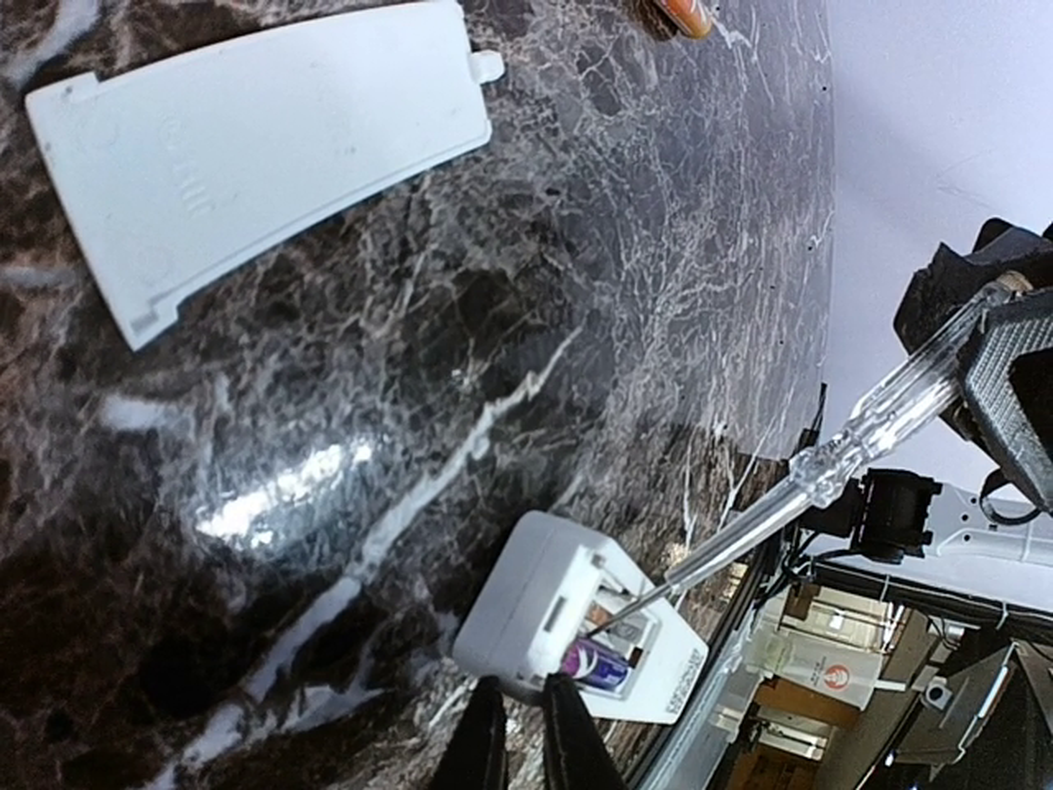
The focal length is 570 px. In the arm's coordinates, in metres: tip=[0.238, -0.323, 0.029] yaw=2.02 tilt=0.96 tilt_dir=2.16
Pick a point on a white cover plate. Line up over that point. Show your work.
White cover plate: at (264, 147)
Spot straight below the gripper: (452, 659)
Error right in the picture ≈ -0.025 m
Error up in the picture ≈ 0.090 m
Picture right, in the arm's axes = (cos(yaw), sin(yaw)) = (cos(2.02), sin(2.02)) = (-0.434, 0.901)
Picture up, in the arm's axes = (-sin(yaw), cos(yaw)) = (-0.901, -0.434)
Move = error right × picture right + error up × picture up = -0.025 × (-0.434, 0.901) + 0.090 × (-0.901, -0.434) = (-0.070, -0.062) m
New position = tip + move = (0.238, -0.323) + (-0.070, -0.062) = (0.168, -0.385) m
Distance to move = √((-0.070)² + (-0.062)²) = 0.094 m
Already lined up (within 0.02 m)? 0.094 ≥ 0.02, so no
